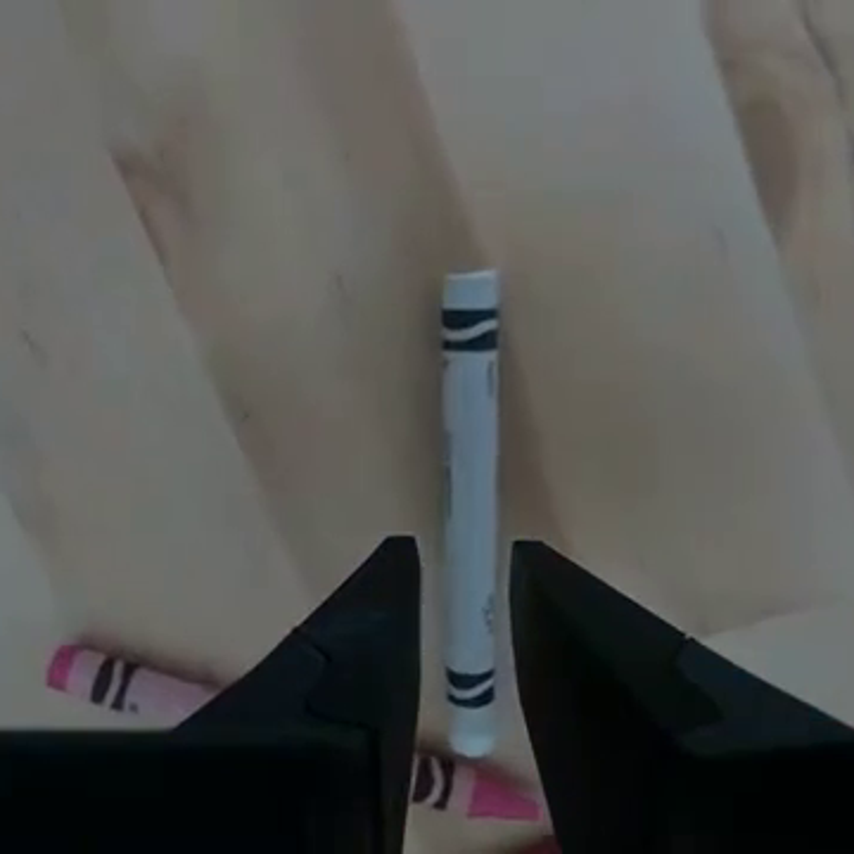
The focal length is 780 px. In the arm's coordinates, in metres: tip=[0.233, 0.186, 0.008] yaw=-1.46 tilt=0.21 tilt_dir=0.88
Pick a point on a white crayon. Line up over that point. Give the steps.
White crayon: at (466, 499)
Going straight down, the gripper lands at: (478, 518)
Error right in the image ≈ -0.003 m
Error up in the image ≈ 0.003 m
Image right, in the arm's axes = (cos(yaw), sin(yaw)) = (cos(-1.46), sin(-1.46)) = (0.111, -0.994)
Image up, in the arm's axes = (-sin(yaw), cos(yaw)) = (0.994, 0.111)
Move = error right × image right + error up × image up = -0.003 × (0.111, -0.994) + 0.003 × (0.994, 0.111) = (0.003, 0.003) m
Target = tip + move = (0.233, 0.186) + (0.003, 0.003) = (0.236, 0.189) m
Distance to move = √(0.003² + 0.003²) = 0.004 m
Lined up to begin with (within 0.02 m)? 0.004 < 0.02, so yes
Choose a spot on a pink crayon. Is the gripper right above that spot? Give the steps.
Pink crayon: at (131, 691)
Going straight down, the gripper lands at: (478, 518)
Error right in the image ≈ -0.062 m
Error up in the image ≈ -0.035 m
Image right, in the arm's axes = (cos(yaw), sin(yaw)) = (cos(-1.46), sin(-1.46)) = (0.111, -0.994)
Image up, in the arm's axes = (-sin(yaw), cos(yaw)) = (0.994, 0.111)
Move = error right × image right + error up × image up = -0.062 × (0.111, -0.994) + (-0.035) × (0.994, 0.111) = (-0.042, 0.058) m
Target = tip + move = (0.233, 0.186) + (-0.042, 0.058) = (0.191, 0.244) m
Distance to move = √((-0.042)² + 0.058²) = 0.072 m
Lined up (within 0.02 m)? 0.072 ≥ 0.02, so no
